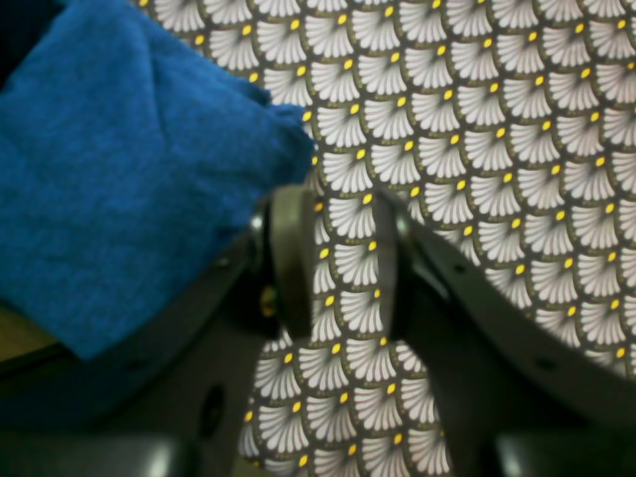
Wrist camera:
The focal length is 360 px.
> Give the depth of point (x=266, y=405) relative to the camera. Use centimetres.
20.5
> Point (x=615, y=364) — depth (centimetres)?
19.7
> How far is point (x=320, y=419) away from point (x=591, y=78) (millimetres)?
254
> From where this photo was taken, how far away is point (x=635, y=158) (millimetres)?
199
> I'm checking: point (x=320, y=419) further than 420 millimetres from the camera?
nope
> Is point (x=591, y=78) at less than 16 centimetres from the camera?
nope
